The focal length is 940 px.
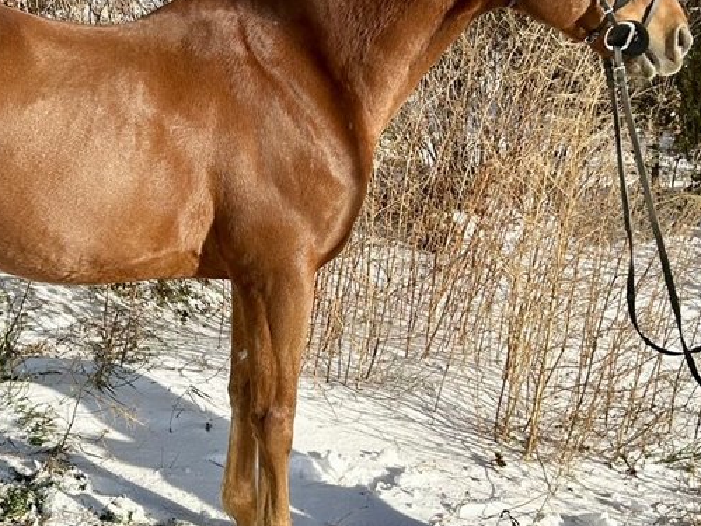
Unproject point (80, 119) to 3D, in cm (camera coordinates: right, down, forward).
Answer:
(-73, -39, 247)

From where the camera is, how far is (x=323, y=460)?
11.8 ft

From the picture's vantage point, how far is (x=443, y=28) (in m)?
2.78

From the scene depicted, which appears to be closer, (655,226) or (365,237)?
(655,226)

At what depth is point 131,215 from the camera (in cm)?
255

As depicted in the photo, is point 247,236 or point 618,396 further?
point 618,396

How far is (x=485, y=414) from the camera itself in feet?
14.1

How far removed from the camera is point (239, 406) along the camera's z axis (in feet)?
9.91

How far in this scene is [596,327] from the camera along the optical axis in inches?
163

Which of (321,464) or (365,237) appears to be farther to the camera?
(365,237)

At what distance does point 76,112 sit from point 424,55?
103 cm

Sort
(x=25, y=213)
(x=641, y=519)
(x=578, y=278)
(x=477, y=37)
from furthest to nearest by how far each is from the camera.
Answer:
(x=477, y=37) → (x=578, y=278) → (x=641, y=519) → (x=25, y=213)

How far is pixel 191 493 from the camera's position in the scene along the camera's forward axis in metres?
3.34

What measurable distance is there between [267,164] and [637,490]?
78.4 inches

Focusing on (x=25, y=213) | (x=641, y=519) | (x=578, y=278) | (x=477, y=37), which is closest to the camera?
(x=25, y=213)

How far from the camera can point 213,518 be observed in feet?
10.5

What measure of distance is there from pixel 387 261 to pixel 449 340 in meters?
0.47

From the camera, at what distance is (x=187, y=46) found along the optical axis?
8.77 feet

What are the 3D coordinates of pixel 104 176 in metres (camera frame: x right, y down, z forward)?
(-0.67, -0.23, 2.50)

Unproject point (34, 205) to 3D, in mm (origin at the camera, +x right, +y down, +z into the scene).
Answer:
(-851, -151, 2455)

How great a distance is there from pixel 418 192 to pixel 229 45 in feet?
7.53

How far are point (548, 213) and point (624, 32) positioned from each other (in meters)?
1.68

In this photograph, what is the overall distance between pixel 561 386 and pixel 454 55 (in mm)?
2164
